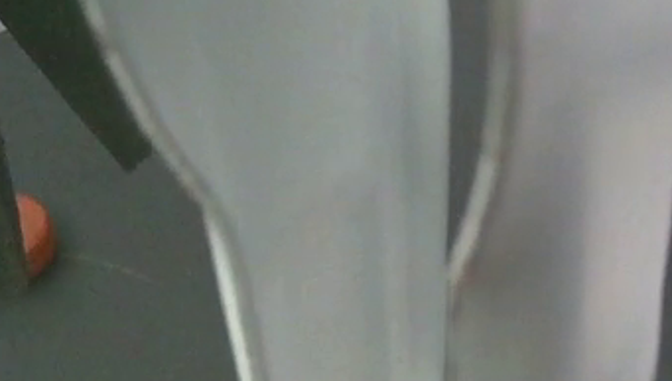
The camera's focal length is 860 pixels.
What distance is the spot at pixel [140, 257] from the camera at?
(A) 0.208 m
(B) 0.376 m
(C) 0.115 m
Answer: (B) 0.376 m
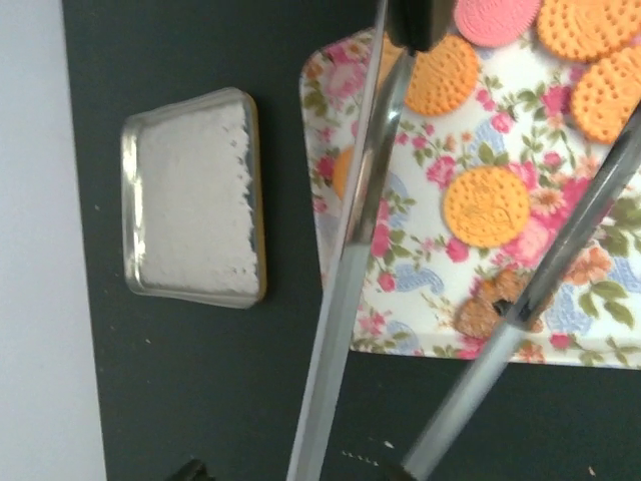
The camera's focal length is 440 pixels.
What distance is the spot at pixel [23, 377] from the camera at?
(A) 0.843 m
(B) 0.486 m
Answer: (B) 0.486 m
